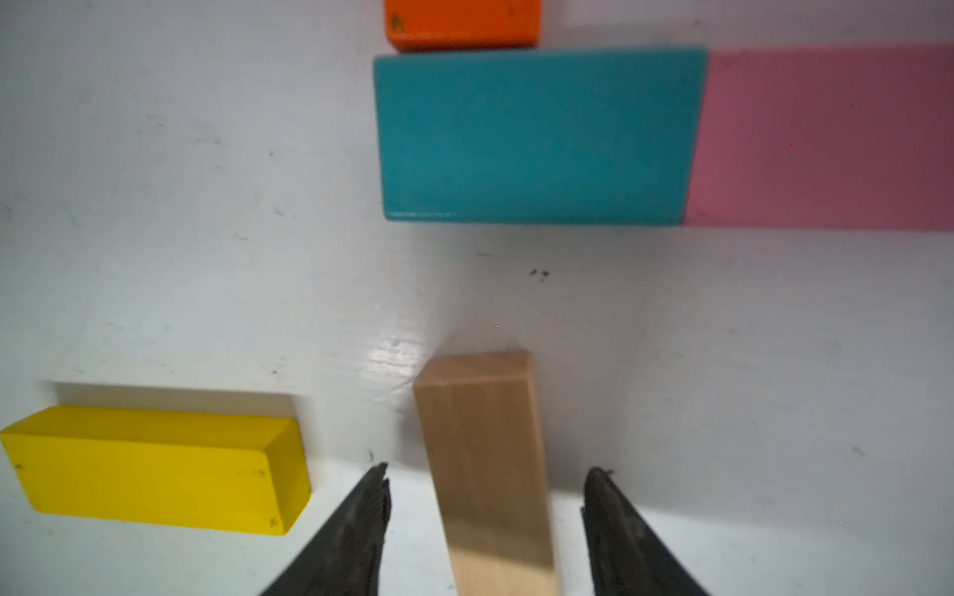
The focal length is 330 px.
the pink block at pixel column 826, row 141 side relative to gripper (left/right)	Right
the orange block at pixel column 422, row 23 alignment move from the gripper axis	Left: 1.0 cm, up: 10.2 cm
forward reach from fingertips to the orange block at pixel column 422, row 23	1.2 cm
